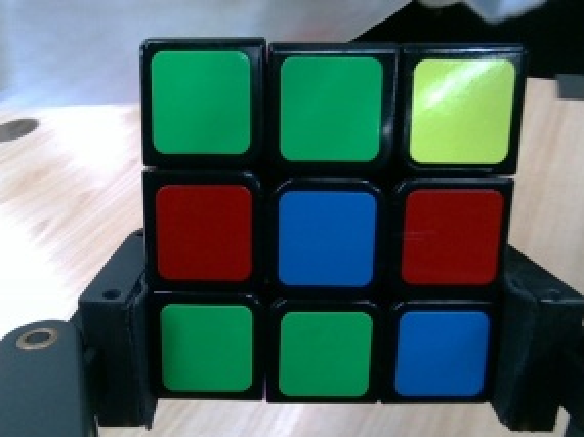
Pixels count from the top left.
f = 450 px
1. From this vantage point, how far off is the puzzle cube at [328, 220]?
7.4 centimeters
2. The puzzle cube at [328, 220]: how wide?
6.0 centimeters
